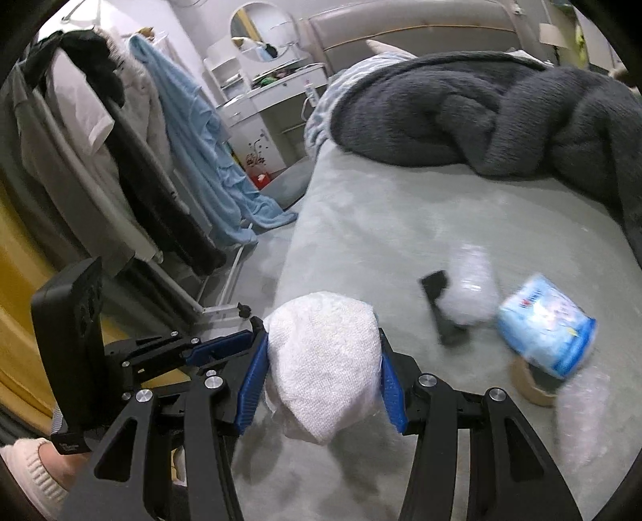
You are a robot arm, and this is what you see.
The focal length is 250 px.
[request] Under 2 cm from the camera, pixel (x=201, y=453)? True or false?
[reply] false
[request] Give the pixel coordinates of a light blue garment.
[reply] (x=192, y=132)
